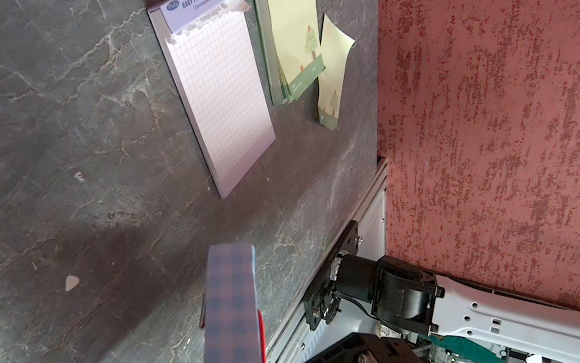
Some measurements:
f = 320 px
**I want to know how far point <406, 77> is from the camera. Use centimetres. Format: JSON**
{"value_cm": 68.8}

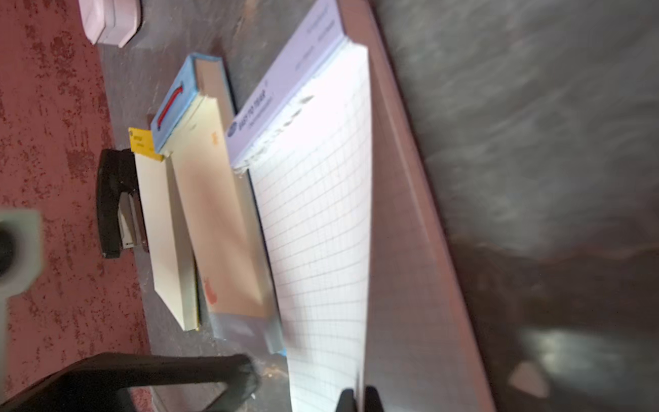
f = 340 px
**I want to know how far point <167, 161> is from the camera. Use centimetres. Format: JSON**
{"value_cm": 24.9}

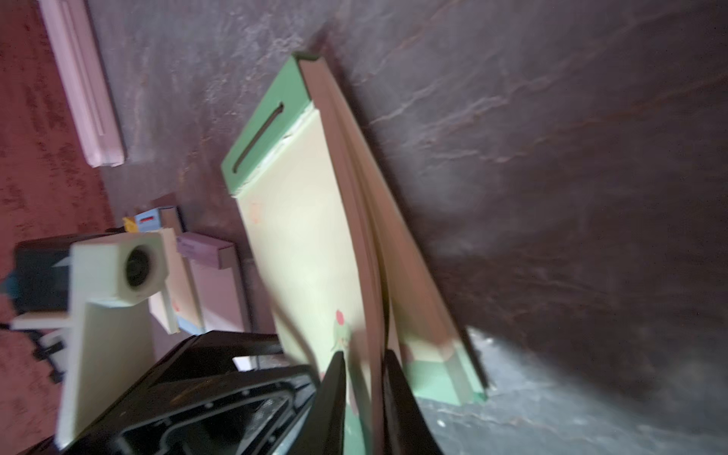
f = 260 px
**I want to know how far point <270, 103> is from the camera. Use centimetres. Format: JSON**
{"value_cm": 11.3}

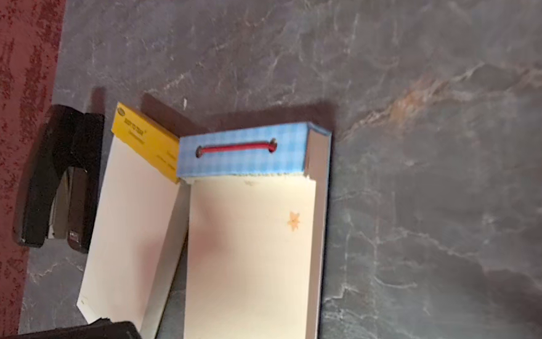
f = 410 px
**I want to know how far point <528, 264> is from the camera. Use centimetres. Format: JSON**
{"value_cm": 11.6}

